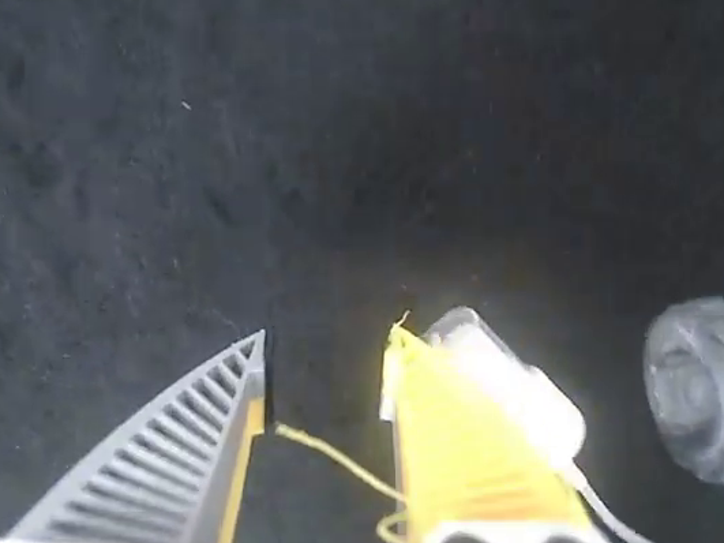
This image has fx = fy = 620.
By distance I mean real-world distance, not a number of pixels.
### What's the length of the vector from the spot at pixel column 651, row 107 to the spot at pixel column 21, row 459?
18.1 centimetres.

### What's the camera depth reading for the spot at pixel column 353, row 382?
16.2 centimetres.

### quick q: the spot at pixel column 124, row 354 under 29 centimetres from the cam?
Yes.

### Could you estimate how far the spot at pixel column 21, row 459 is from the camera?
16.5 centimetres.

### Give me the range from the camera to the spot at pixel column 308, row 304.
15.4 centimetres.

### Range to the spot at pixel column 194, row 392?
11.2 centimetres.

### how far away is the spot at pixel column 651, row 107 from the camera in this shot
14.3 centimetres.

